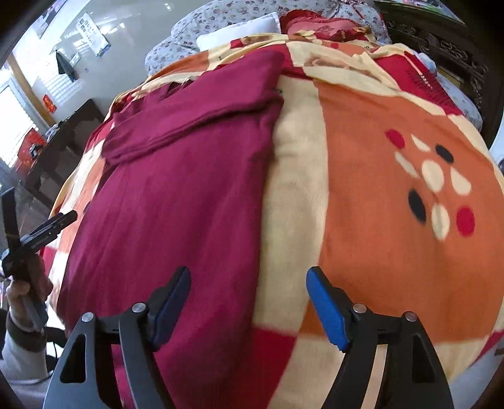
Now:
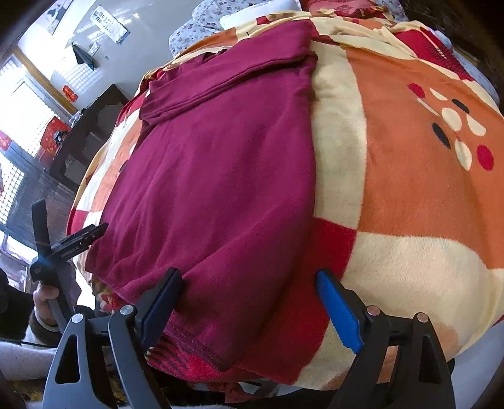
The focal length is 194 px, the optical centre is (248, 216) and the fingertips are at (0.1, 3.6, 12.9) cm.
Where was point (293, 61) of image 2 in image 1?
[254, 109]
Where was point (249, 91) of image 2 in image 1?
[205, 143]
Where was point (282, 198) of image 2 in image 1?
[223, 301]
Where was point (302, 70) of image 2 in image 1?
[263, 119]
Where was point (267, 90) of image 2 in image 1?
[223, 145]
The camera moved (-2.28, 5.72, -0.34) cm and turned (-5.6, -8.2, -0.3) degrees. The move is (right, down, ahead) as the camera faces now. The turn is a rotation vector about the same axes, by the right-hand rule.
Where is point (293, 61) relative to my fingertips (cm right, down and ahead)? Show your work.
In image 1: (254, 109)
Lens distortion: too large to triangulate
Depth by eye ~ 19.0 cm
Right of the camera ~ 6.0 cm
Down from the camera ~ -20.5 cm
From the fingertips = (right, down, depth) - fingertips = (6.0, -20.5, 19.0) - (0.1, 3.6, 12.9) = (5.9, -24.1, 6.1) cm
Is that point where the fingertips would close? no
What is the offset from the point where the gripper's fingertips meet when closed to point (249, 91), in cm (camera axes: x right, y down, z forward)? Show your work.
In image 1: (205, 143)
Lens distortion: too large to triangulate
Depth by eye ~ 22.1 cm
Right of the camera ~ 0.1 cm
Down from the camera ~ -16.9 cm
From the fingertips = (right, down, depth) - fingertips = (0.1, -16.9, 22.1) - (0.1, 3.6, 12.9) = (0.0, -20.5, 9.2) cm
Is that point where the fingertips would close? no
